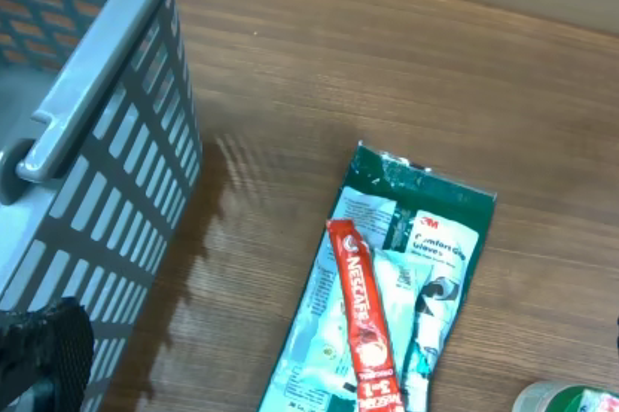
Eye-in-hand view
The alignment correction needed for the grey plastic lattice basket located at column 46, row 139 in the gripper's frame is 4.1 inches left and 0.3 inches up.
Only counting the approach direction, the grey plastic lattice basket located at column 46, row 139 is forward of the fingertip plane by 2.8 inches.
